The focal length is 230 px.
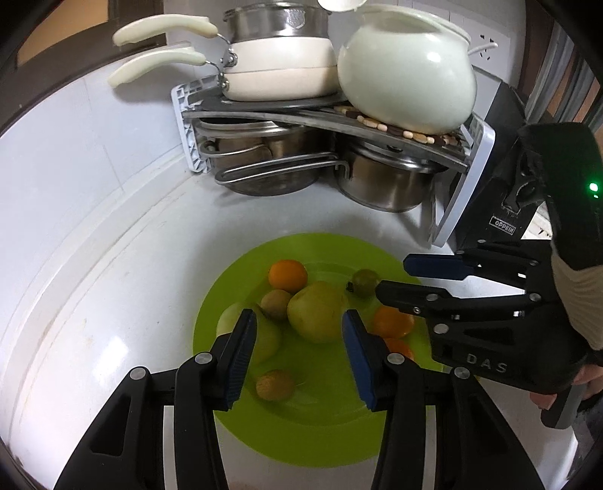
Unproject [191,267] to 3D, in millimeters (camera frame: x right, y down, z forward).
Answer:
(-122, 14, 245)

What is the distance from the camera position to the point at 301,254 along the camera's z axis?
23.9cm

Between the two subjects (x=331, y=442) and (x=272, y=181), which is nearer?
(x=331, y=442)

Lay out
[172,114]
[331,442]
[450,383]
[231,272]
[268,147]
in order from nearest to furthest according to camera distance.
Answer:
[450,383] → [331,442] → [231,272] → [268,147] → [172,114]

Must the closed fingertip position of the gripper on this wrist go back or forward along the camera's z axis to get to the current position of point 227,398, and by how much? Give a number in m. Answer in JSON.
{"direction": "back", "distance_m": 0.065}

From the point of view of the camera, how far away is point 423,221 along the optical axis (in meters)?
0.298

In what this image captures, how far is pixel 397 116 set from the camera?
174 millimetres

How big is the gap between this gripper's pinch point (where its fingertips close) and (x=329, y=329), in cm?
4.0

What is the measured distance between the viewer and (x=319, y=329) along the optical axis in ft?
0.517

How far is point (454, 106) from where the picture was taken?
14.2 cm

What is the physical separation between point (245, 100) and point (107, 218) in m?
0.249

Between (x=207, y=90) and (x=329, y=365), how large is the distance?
1.325ft

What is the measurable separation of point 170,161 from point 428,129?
14.53 inches

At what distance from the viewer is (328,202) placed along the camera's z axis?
1.040 feet

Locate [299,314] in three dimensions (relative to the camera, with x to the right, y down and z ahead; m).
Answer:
(0.000, 0.043, 0.163)

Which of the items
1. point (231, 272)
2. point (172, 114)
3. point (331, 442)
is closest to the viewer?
point (331, 442)

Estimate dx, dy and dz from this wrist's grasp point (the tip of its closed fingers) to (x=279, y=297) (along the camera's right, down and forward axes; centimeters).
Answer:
(-1.6, 0.1, 6.2)

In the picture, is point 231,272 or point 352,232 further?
point 352,232

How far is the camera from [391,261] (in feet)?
0.742

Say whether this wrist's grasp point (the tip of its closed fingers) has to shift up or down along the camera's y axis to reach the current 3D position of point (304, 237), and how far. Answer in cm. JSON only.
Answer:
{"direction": "up", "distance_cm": 5.4}

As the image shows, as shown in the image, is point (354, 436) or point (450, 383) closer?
point (450, 383)

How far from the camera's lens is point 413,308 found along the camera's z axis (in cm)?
12.0

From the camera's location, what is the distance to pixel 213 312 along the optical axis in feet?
0.629

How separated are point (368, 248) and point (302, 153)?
14.5 cm

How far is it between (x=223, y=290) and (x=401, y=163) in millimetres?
237

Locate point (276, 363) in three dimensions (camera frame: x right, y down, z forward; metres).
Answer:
(-0.019, 0.090, 0.177)

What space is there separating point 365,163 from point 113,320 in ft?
1.167
